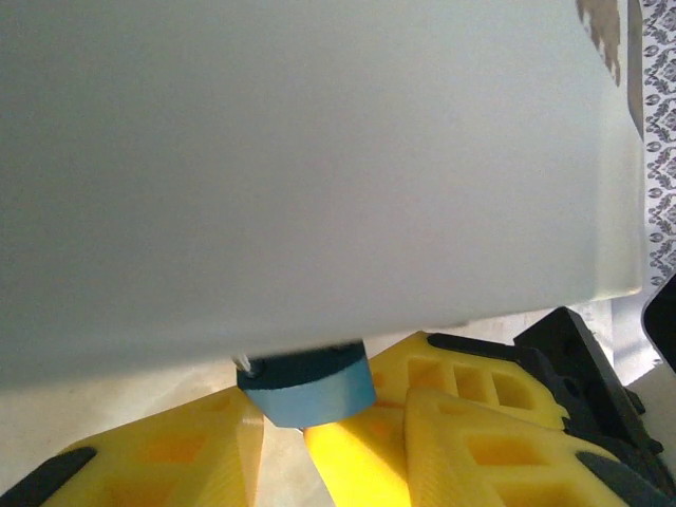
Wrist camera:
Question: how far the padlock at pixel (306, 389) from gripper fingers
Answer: Something like 20 millimetres.

